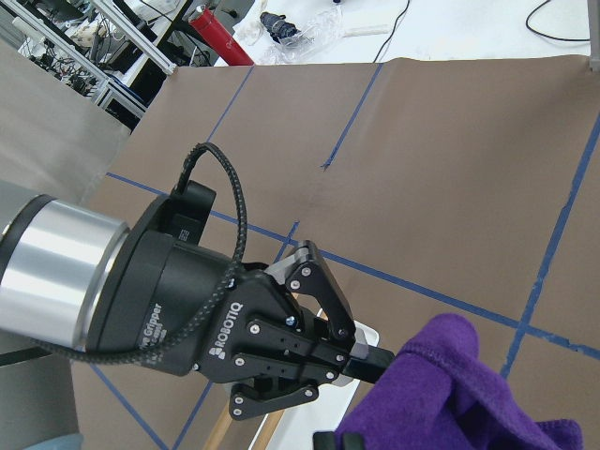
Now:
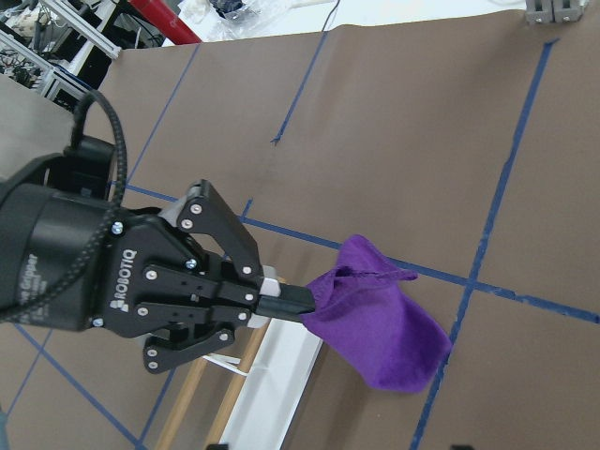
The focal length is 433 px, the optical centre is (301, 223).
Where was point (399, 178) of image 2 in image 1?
[451, 214]
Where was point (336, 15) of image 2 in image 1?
[389, 46]
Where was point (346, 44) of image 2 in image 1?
[401, 77]
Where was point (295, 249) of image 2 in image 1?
[340, 275]
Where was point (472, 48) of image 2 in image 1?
[532, 90]
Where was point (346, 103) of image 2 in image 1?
[399, 135]
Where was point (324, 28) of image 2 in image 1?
[377, 59]
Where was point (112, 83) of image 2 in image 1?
[166, 98]
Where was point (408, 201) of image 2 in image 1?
[459, 237]
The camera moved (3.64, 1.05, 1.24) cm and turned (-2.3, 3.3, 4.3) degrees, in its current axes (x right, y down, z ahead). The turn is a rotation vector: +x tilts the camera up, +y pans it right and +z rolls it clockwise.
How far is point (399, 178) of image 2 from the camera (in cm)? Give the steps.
Same point in image 1: (451, 214)
Lens distortion: small
Without the rotation = (451, 214) rotated by (2.3, -3.3, -4.3) degrees = (422, 187)
Parallax in x = 422 − 399 = 23 px
Pixels from centre = 422 − 301 = 121 px
Depth = (focal length × move right − pixels from centre × move ahead) / parallax = (433 × 3.64 − 121 × 1.24) / 23 = (1576.12 − 150.04) / 23 = 1426.08 / 23 = 62.0 cm
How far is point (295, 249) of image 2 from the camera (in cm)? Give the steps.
Same point in image 1: (340, 275)
Lens distortion: small
Without the rotation = (340, 275) rotated by (2.3, -3.3, -4.3) degrees = (318, 255)
Parallax in x = 318 − 295 = 23 px
Pixels from centre = 318 − 301 = 17 px
Depth = (focal length × move right − pixels from centre × move ahead) / parallax = (433 × 3.64 − 17 × 1.24) / 23 = (1576.12 − 21.08) / 23 = 1555.04 / 23 = 67.6 cm
